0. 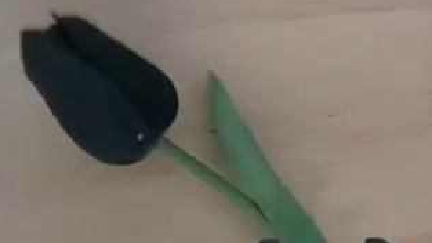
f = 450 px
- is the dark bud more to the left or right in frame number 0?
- left
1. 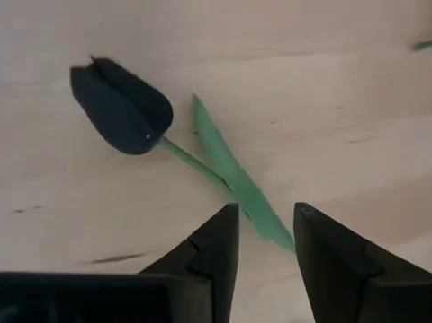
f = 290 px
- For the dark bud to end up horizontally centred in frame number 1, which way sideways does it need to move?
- right
